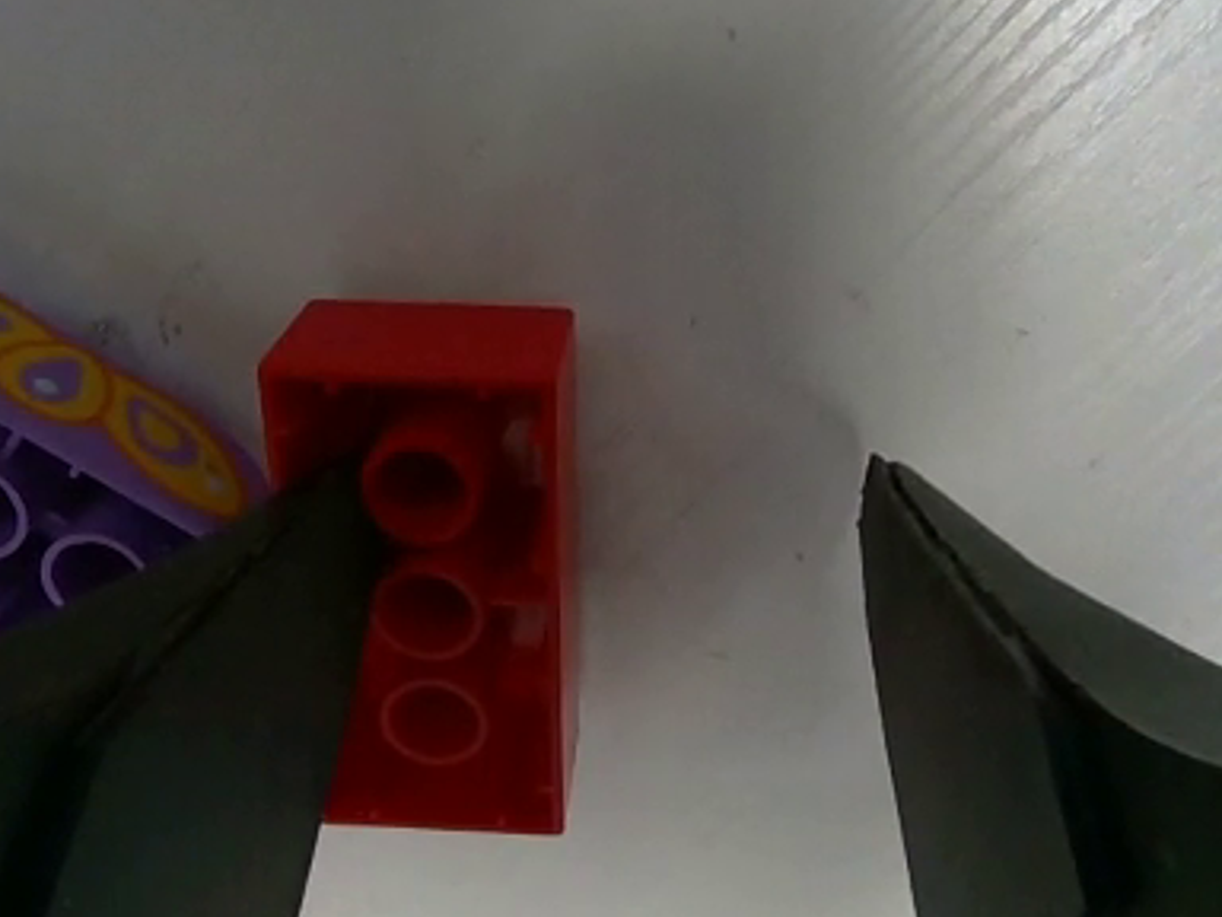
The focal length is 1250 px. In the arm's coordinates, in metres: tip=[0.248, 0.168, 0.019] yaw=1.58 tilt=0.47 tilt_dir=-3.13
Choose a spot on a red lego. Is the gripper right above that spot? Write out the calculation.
Red lego: pixel (453, 396)
Where the gripper would land: (619, 446)
Gap right in the image ≈ -0.018 m
Gap up in the image ≈ 0.014 m
Image right, in the arm's axes = (cos(yaw), sin(yaw)) = (cos(1.58), sin(1.58)) = (-0.009, 1.000)
Image up, in the arm's axes = (-sin(yaw), cos(yaw)) = (-1.000, -0.009)
Move = gap right × image right + gap up × image up = -0.018 × (-0.009, 1.000) + 0.014 × (-1.000, -0.009) = (-0.014, -0.018) m
Goal = tip + move = (0.248, 0.168) + (-0.014, -0.018) = (0.234, 0.150) m
Distance to move = √((-0.014)² + (-0.018)²) = 0.023 m
Lined up (within 0.02 m)? 0.023 ≥ 0.02, so no
